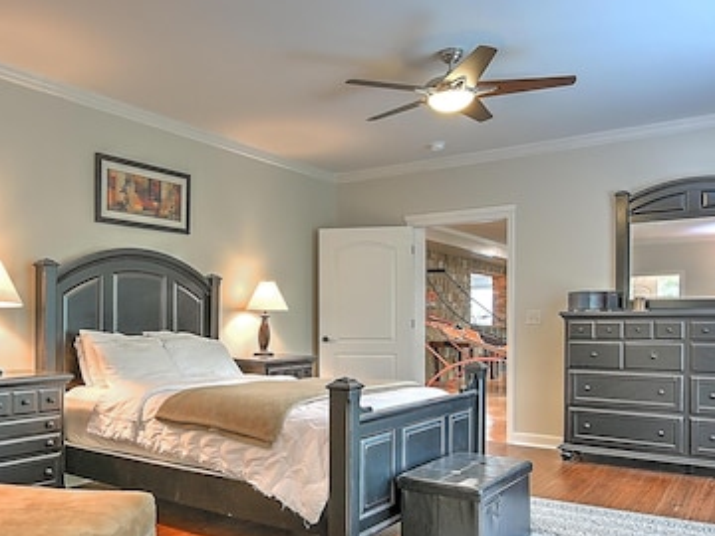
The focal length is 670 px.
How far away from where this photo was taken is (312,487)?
9.48 ft

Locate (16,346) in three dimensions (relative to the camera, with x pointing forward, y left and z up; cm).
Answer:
(394, 214, -49)

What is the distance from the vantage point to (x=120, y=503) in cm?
241

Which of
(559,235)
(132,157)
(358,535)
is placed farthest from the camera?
(559,235)

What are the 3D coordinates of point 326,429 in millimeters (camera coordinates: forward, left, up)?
(2948, 141, -720)

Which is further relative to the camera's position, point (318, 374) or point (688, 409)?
point (318, 374)

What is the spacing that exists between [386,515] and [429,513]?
0.22 meters

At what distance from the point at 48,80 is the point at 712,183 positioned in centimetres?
485

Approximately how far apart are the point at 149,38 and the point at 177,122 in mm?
1524

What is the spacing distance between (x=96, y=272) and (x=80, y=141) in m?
0.89

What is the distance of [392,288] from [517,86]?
9.89ft

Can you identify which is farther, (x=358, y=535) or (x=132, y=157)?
(x=132, y=157)

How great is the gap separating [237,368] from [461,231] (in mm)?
5644

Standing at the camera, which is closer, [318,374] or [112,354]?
[112,354]

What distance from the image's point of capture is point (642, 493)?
458 cm

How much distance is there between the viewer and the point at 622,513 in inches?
159

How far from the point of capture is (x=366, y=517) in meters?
2.93

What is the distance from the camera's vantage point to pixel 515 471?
326 cm

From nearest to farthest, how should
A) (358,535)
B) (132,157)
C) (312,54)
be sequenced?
(358,535)
(312,54)
(132,157)

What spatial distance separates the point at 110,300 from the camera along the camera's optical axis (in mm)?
4462

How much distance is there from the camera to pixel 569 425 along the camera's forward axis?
5564mm

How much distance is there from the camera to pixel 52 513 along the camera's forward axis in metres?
2.22

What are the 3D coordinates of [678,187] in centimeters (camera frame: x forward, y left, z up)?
(571, -242, 59)
